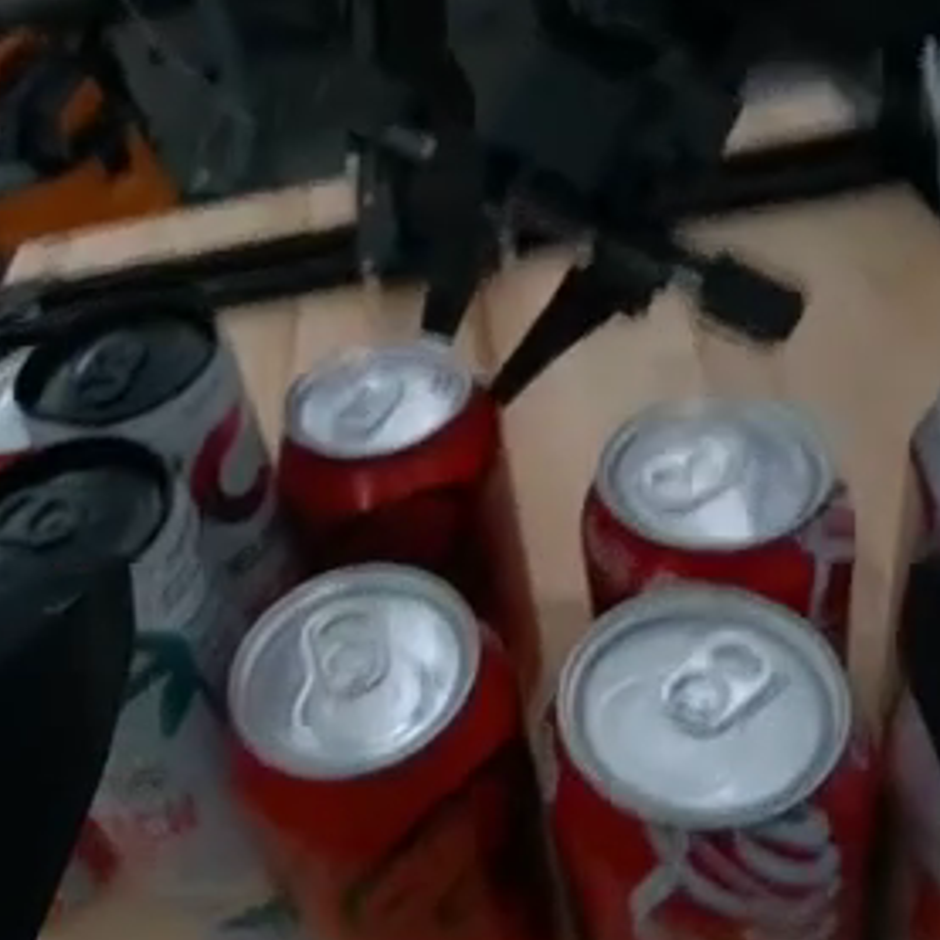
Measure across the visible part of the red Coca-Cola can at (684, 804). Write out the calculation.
Actual size ≈ 5.8 cm
Edges: (551, 804), (873, 804)
Size in pixels = 873 - 551 = 322 px
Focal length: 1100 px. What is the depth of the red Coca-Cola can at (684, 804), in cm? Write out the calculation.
Depth = focal length × actual size / size in pixels = 1100 × 5.8 / 322 = 19.8 cm
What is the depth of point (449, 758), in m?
0.21
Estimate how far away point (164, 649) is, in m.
0.23
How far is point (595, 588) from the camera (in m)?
0.27
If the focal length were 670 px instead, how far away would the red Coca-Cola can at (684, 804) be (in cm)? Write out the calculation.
Depth = focal length × actual size / size in pixels = 670 × 5.8 / 322 = 12.1 cm
